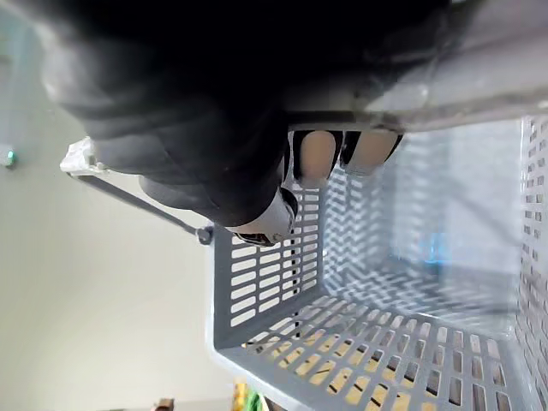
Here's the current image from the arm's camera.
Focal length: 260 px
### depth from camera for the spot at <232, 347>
Estimated at 0.256 meters.

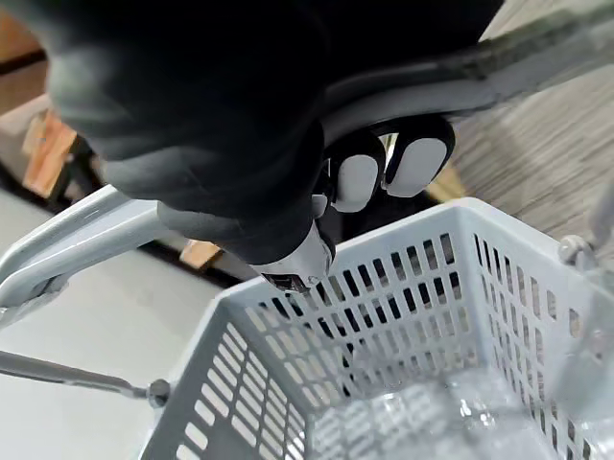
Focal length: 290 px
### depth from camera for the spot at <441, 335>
Estimated at 0.318 meters.

